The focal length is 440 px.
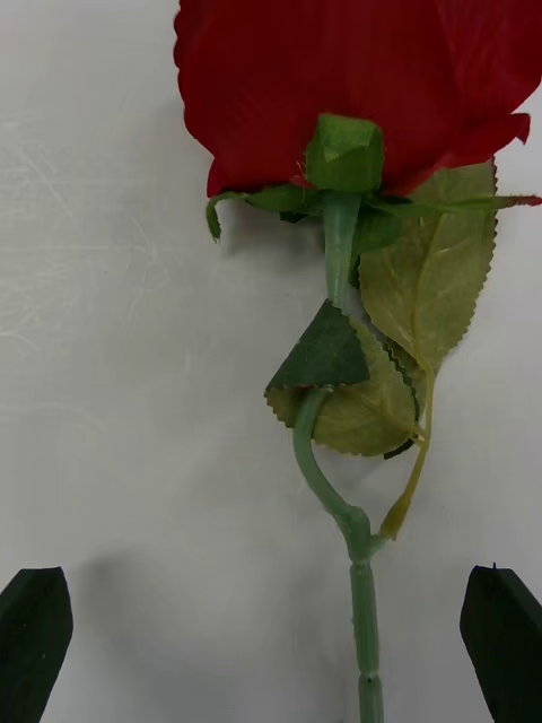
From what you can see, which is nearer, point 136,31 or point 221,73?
point 221,73

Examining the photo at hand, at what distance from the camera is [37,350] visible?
0.121 meters

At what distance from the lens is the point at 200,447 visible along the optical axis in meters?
0.126

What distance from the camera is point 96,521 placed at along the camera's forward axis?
12.0 cm

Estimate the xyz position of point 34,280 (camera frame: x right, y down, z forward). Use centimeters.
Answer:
(-6.5, -2.3, 12.2)

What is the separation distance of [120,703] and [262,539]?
0.057 metres

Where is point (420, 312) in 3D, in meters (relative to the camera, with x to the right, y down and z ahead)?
(0.046, -0.015, 0.133)

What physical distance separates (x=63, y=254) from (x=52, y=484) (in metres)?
0.064

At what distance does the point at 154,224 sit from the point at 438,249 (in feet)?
0.283

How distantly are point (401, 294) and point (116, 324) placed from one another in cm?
8.3

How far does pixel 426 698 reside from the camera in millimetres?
132

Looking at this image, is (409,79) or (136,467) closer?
(409,79)

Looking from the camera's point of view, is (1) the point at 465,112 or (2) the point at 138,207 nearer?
(1) the point at 465,112

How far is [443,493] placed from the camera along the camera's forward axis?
0.453 feet

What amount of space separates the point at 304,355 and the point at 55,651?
0.085 meters

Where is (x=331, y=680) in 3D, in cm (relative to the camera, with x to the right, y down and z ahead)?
(1.8, 9.3, 12.8)

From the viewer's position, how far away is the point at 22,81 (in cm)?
12.6

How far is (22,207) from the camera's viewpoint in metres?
0.123

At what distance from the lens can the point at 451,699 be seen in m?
0.133

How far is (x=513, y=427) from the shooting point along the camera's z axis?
144mm

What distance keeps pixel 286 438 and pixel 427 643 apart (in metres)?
0.076
